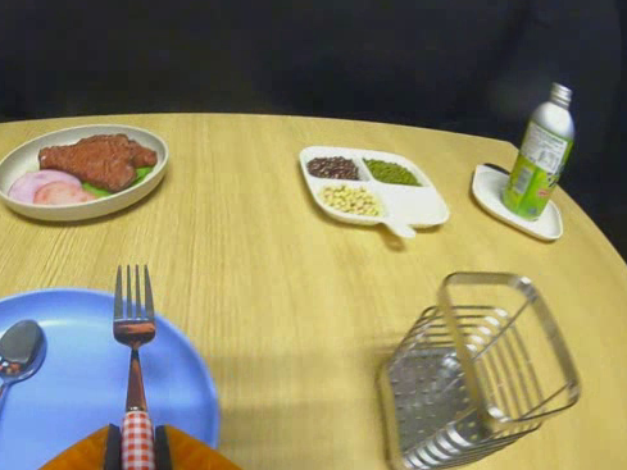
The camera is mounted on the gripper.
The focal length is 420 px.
point (285, 277) distance from lens: 34.5 cm
the wooden table near (282, 296) depth: 32.6 cm
farther object (point (385, 32) | the blue plate near (64, 398)): point (385, 32)
point (416, 306) z-depth: 34.3 cm
point (249, 141) z-depth: 56.5 cm
distant one of point (195, 287), point (401, 153): point (401, 153)
point (44, 346) camera distance: 22.5 cm
distance from point (249, 141) to point (416, 306): 35.1 cm
